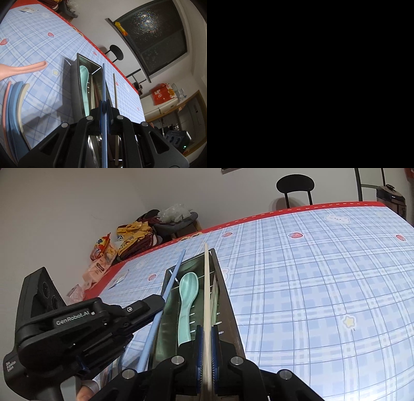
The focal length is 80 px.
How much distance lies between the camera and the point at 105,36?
3.312ft

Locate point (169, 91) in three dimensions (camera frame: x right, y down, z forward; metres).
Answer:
(1.515, 0.194, 1.384)

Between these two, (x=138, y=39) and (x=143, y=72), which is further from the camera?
(x=143, y=72)

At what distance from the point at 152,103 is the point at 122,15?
184.0cm

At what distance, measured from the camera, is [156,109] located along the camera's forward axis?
1400 millimetres

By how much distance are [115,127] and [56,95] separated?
12.1 cm

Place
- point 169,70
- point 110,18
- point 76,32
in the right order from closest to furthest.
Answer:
1. point 76,32
2. point 110,18
3. point 169,70

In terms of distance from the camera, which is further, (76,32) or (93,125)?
(76,32)

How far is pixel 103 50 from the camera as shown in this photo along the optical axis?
45.93 inches

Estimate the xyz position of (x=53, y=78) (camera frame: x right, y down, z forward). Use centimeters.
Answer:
(-10.4, -0.8, 14.2)

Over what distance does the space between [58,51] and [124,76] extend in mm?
489

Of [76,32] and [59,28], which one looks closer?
[59,28]

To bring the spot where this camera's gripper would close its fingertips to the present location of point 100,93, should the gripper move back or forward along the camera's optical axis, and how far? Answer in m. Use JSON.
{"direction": "forward", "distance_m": 0.093}

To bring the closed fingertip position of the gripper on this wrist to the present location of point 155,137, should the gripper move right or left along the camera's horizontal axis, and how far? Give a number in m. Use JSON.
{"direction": "right", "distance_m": 0.047}

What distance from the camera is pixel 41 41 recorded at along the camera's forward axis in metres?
0.141

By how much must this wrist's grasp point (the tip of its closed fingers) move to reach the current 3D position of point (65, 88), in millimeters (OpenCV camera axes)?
(-81, -24, 29)

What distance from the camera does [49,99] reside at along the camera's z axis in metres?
0.118

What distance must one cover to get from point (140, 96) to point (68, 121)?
2.207 m

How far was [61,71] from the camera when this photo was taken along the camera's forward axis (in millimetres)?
168

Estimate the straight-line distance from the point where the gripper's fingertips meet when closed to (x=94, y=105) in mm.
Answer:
78

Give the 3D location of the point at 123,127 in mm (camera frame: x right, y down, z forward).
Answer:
(19, 41, 64)

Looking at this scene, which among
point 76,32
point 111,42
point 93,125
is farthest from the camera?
point 111,42

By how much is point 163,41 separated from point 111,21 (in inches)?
42.47

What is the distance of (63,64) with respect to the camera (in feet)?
0.594

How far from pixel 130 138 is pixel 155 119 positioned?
2.350 metres

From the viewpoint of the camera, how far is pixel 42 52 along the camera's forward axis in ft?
0.453

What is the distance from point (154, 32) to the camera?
0.966 metres
